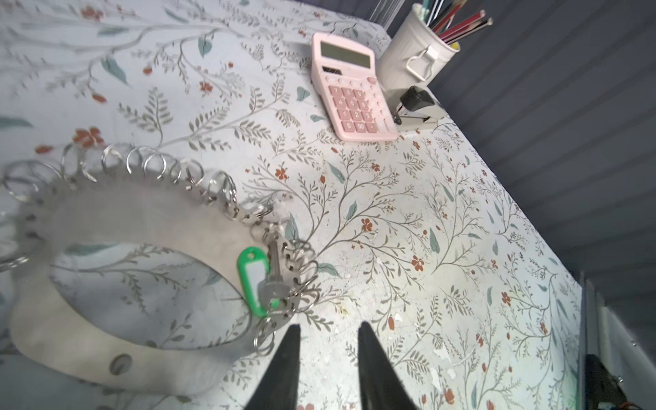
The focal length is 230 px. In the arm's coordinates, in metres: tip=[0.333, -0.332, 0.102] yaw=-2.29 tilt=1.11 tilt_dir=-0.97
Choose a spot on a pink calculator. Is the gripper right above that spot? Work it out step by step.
Pink calculator: at (344, 80)
Going straight down, the gripper lands at: (268, 351)
Error right in the image: about 0.057 m
Error up in the image: about 0.307 m
Image right, in the arm's axes = (cos(yaw), sin(yaw)) = (cos(-2.29), sin(-2.29)) = (-0.659, -0.752)
Image up, in the arm's axes = (-sin(yaw), cos(yaw)) = (0.752, -0.659)
Move = error right * image right + error up * image up = 0.057 * (-0.659, -0.752) + 0.307 * (0.752, -0.659) = (0.193, -0.245) m
Target = tip + move = (0.333, -0.332) + (0.193, -0.245) = (0.526, -0.577) m
Length of the move = sqrt(0.193^2 + (-0.245)^2) = 0.312 m
Lined up (within 0.02 m)? 0.312 >= 0.02, so no
